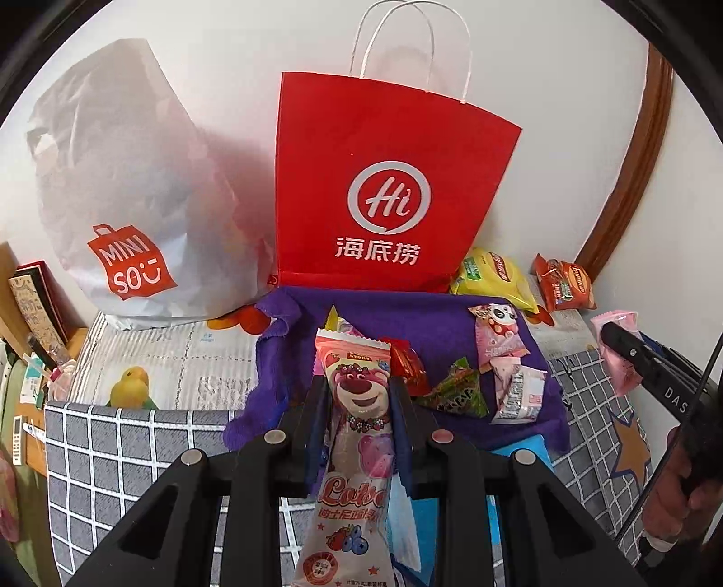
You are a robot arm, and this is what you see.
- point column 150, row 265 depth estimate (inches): 8.5
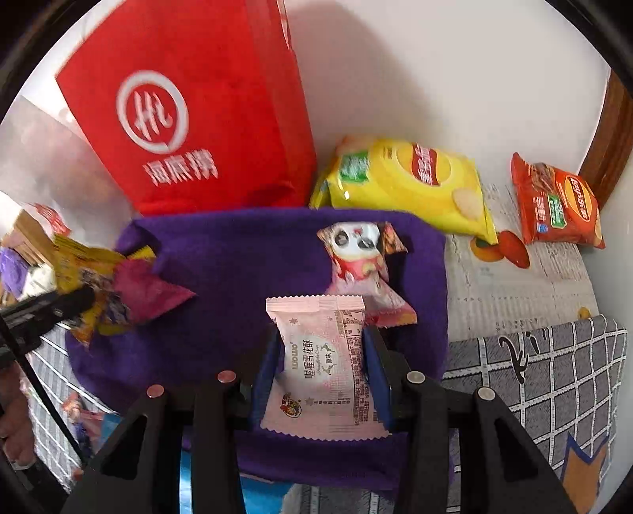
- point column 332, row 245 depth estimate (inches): 6.5
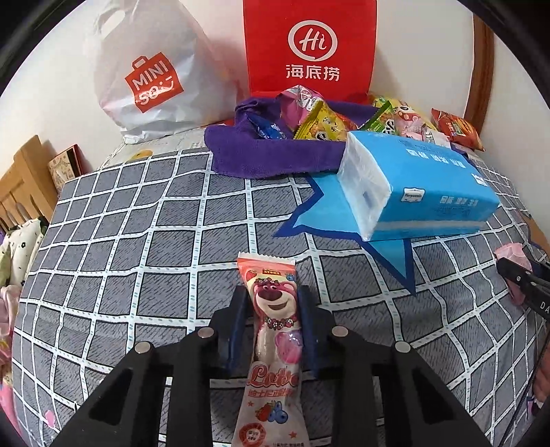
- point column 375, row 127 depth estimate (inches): 8.6
